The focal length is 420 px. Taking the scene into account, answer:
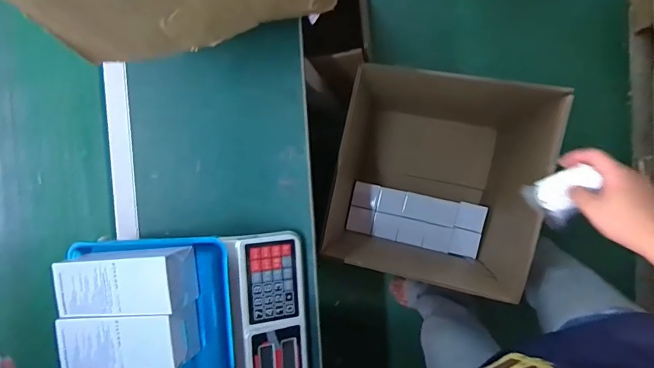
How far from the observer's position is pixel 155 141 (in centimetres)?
67.8

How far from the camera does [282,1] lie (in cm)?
48.8

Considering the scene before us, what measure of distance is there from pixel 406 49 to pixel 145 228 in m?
1.077

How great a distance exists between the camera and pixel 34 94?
2.370 feet

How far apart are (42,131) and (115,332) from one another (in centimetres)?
44.0

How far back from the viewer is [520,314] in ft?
3.211

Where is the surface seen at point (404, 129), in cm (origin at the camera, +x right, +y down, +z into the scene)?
(24.6, -17.4, 136.1)

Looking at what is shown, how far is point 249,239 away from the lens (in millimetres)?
596

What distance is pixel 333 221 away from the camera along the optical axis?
1.188 m

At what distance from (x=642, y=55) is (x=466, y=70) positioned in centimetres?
46.3

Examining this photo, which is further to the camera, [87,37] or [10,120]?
[10,120]

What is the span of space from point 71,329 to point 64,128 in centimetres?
39.4

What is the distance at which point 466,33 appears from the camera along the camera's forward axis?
136.7 centimetres

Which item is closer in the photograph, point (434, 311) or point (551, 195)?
point (551, 195)

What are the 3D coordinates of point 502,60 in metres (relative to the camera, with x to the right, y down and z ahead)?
(0.558, -0.392, 1.378)

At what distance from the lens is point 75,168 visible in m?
0.753

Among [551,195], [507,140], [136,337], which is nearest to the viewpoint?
[136,337]

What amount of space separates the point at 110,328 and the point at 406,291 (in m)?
1.026

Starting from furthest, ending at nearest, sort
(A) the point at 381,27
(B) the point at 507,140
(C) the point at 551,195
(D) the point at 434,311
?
(A) the point at 381,27
(B) the point at 507,140
(D) the point at 434,311
(C) the point at 551,195

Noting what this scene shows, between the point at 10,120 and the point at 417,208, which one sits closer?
the point at 10,120

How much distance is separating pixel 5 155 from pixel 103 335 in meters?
0.478

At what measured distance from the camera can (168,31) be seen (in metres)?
0.501

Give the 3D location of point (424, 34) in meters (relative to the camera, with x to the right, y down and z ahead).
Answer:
(0.319, -0.490, 1.408)
